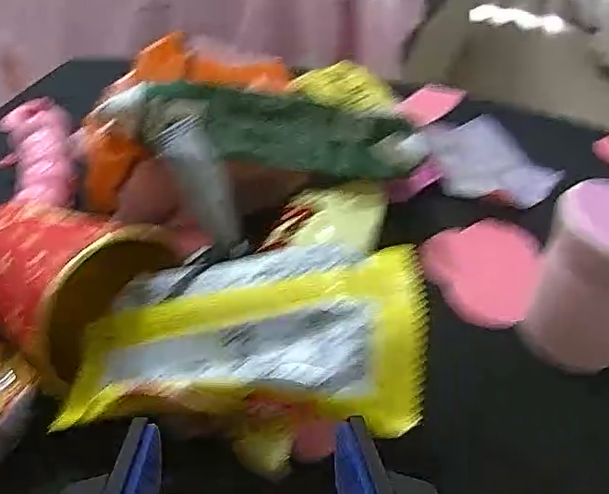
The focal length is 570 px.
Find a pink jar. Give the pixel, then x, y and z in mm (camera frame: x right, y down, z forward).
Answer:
[590,273], at (110, 8, 201)

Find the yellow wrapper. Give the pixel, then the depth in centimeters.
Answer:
(248, 338), 17.8 centimeters

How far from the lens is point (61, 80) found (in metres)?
0.46

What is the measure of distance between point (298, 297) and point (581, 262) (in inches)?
4.38

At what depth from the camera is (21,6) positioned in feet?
2.18

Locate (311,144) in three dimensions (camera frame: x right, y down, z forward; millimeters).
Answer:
(4, -49, 268)

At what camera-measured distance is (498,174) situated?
1.083 ft

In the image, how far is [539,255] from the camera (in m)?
0.28

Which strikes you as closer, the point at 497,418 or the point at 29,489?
the point at 29,489

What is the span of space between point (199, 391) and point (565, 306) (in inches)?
5.83

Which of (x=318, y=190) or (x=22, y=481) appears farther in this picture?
(x=318, y=190)

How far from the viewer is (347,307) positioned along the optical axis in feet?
0.57

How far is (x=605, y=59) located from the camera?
5.094 ft

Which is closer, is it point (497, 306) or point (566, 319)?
point (566, 319)

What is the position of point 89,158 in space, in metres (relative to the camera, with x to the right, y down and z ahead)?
(-0.115, -0.049, 0.290)

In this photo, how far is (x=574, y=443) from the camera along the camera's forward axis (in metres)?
0.20

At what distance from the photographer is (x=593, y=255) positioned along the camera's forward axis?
0.20 metres

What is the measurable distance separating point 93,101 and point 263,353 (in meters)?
0.33

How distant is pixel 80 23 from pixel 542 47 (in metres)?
1.64
